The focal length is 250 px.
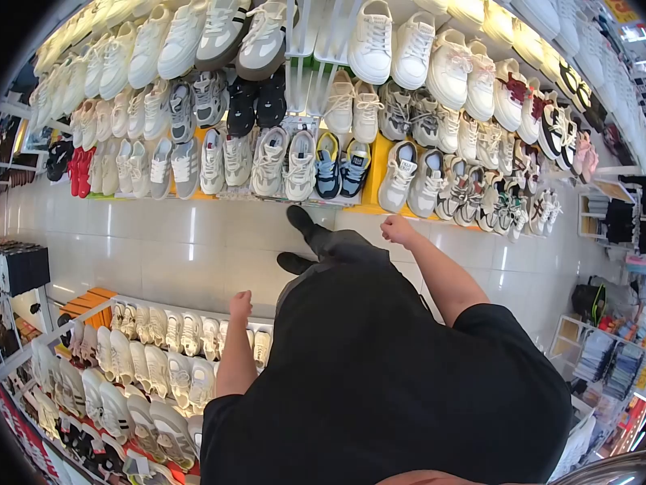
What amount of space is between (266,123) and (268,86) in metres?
0.13

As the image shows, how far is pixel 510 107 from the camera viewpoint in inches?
17.39

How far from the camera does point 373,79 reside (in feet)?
1.41

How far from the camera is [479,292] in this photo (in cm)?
35.2

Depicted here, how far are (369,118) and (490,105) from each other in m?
0.40

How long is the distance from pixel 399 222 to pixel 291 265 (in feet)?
2.99

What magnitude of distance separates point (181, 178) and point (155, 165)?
14.7 cm

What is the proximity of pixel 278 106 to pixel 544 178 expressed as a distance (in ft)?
5.29

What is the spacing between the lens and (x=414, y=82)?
1.453 feet

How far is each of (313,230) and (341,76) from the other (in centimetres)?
74.7

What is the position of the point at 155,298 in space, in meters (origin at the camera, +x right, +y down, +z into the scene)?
(-1.337, 0.409, 1.598)

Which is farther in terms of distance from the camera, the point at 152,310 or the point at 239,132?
the point at 152,310

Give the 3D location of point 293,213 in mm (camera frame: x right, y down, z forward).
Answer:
(-163, -158, 1340)

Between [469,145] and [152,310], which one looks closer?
[469,145]

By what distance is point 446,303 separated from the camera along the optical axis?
38.6cm

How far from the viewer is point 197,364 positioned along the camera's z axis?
2.599ft

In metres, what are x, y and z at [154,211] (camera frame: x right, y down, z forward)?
(-1.524, -0.305, 1.845)

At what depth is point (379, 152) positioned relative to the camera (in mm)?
834

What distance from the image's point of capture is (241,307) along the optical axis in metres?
0.58

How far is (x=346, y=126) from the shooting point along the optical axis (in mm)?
764
